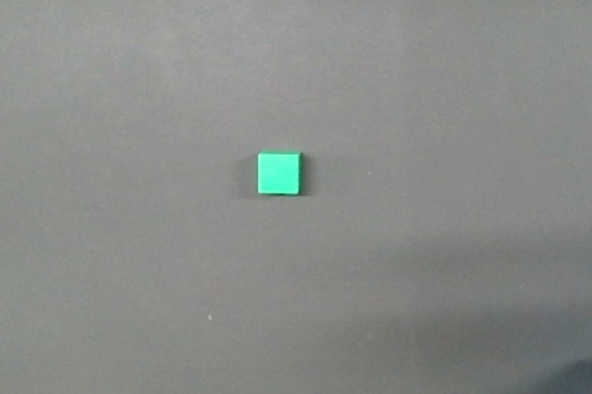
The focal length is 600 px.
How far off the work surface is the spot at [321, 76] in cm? 0.0
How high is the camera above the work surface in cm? 56.0
